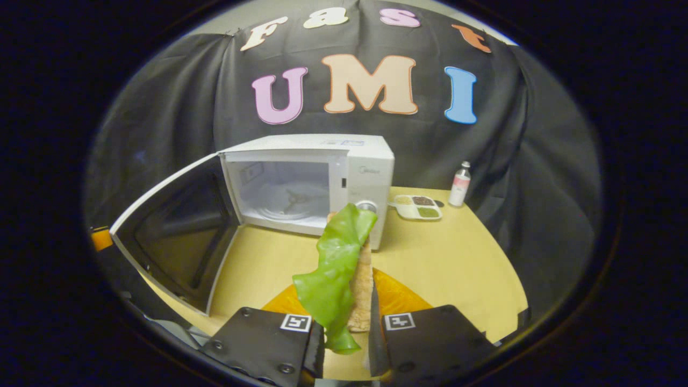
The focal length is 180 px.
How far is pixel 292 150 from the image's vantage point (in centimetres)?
31.5

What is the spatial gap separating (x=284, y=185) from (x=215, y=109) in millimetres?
736

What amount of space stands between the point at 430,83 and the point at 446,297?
773mm

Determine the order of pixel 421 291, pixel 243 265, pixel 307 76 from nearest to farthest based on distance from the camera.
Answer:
pixel 421 291 → pixel 243 265 → pixel 307 76

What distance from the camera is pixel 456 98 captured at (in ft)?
1.514

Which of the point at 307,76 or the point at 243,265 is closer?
the point at 243,265

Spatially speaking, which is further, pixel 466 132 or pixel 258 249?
pixel 466 132

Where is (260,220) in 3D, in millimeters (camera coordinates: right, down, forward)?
(-229, 71, 424)

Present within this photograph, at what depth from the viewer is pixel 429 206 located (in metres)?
0.569

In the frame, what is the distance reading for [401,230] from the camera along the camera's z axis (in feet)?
1.527

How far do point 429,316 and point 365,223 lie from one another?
9.3cm

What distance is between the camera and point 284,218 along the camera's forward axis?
423 mm

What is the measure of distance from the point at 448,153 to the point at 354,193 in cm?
54.2

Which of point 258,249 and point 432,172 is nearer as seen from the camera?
point 258,249

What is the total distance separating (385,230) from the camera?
0.466 m

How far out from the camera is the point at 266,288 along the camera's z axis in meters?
0.273

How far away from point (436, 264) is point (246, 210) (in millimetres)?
529

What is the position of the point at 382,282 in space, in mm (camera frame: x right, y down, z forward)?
(28, 70, 107)

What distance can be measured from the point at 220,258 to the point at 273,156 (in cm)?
30.2

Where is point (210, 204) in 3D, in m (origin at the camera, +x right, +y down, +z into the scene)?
(-0.342, 0.022, 0.339)

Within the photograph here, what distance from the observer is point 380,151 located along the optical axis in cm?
30.7

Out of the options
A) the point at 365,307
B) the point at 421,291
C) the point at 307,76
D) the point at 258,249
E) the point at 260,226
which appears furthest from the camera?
the point at 307,76

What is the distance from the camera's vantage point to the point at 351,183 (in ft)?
1.017
